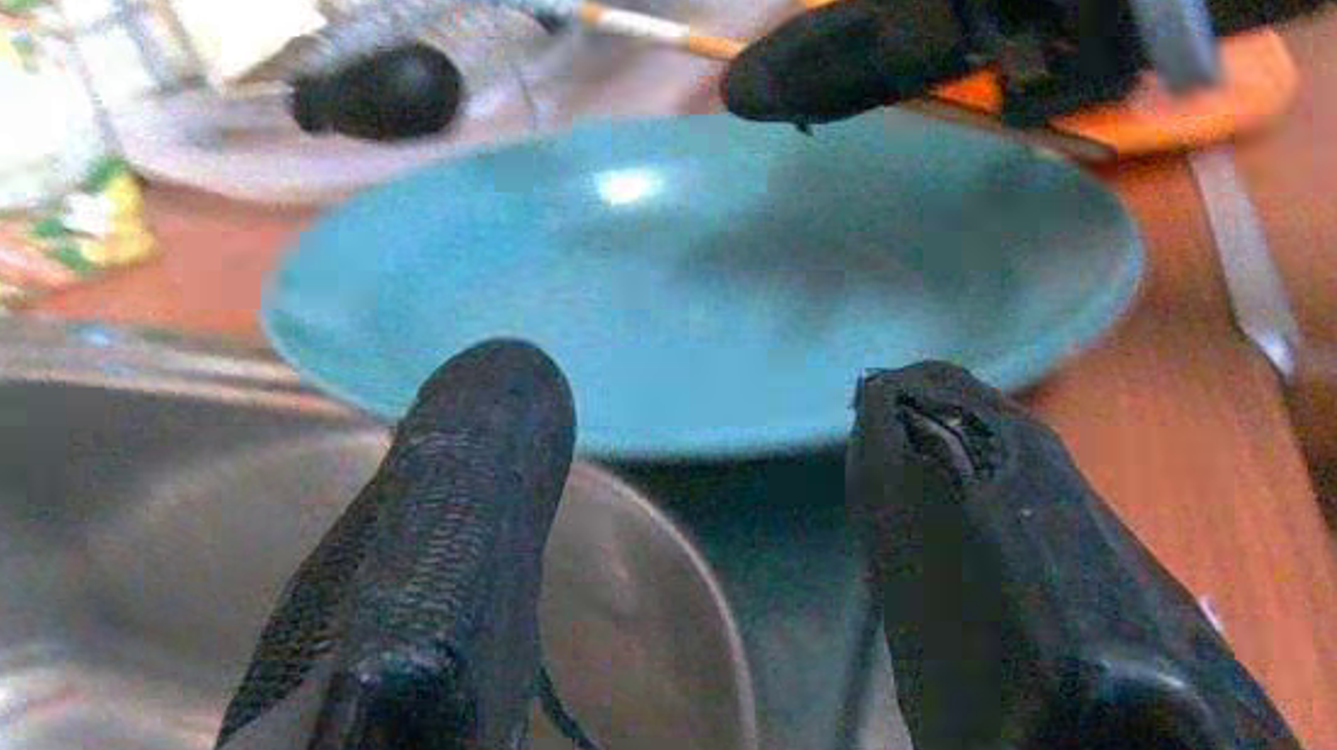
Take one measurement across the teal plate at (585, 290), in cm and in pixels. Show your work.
Real span ~ 21.7 cm
Edges: (266, 299), (1137, 277)
Span in the image = sqrt((1137 - 266)**2 + (299 - 277)**2) = 871 px
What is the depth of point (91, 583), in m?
0.372
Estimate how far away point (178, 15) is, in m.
0.502
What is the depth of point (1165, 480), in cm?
22.2
